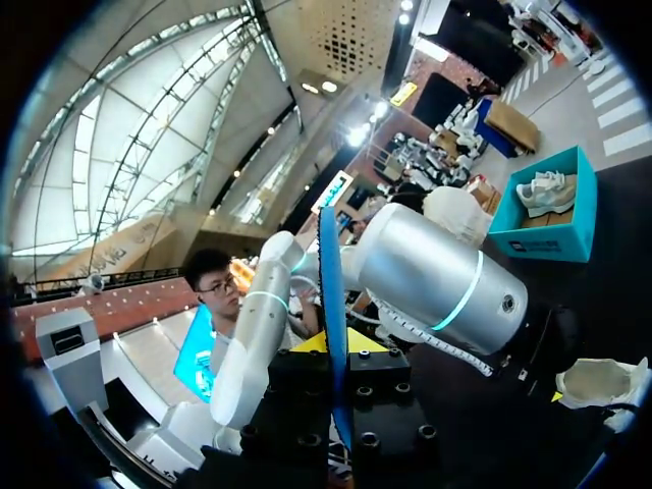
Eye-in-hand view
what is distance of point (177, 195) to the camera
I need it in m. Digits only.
3.79
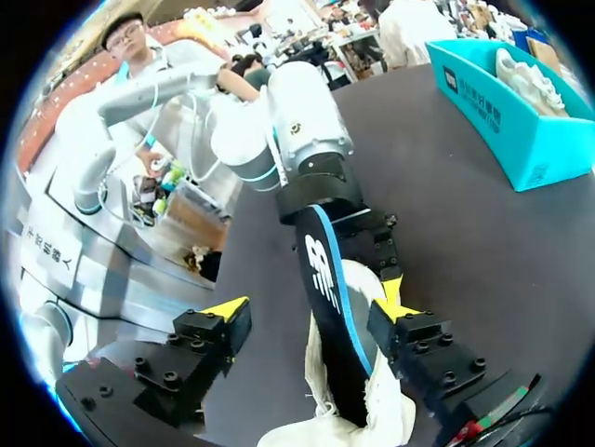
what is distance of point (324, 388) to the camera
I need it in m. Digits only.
0.14
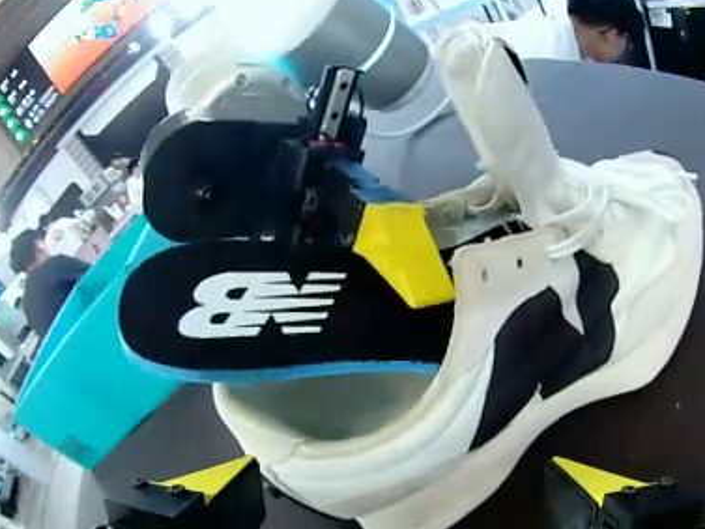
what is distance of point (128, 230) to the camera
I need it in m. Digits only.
0.65
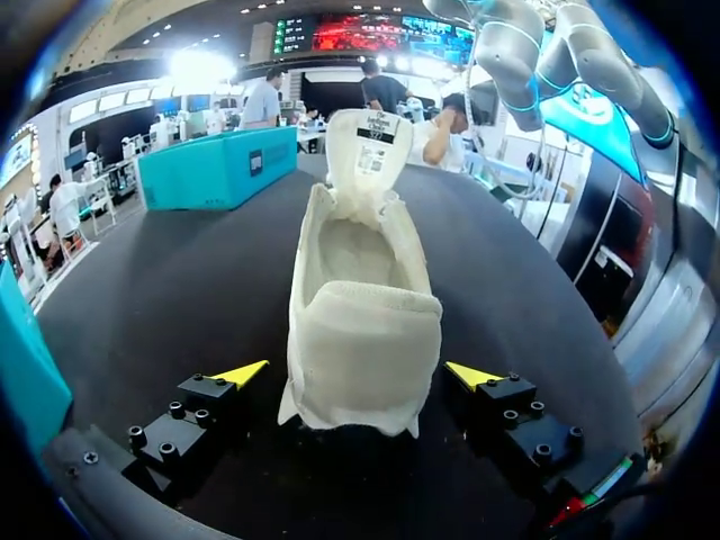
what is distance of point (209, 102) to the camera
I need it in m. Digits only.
3.72
